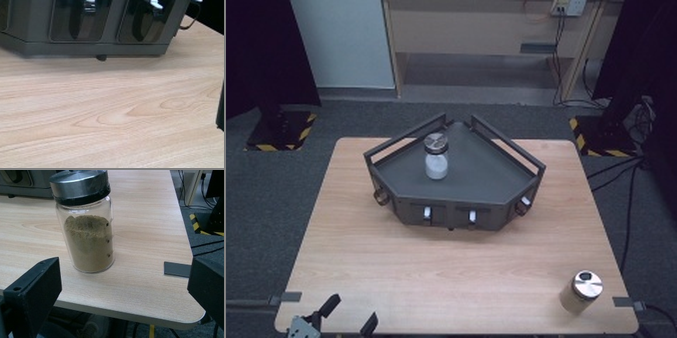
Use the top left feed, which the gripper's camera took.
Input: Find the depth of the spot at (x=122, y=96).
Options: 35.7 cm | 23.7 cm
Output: 35.7 cm
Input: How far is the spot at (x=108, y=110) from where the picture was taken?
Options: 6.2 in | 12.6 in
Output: 12.6 in
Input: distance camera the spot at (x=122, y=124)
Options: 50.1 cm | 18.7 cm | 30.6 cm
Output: 30.6 cm
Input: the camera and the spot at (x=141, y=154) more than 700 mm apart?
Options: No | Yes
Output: No
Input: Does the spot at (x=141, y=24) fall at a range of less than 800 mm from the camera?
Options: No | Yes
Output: Yes
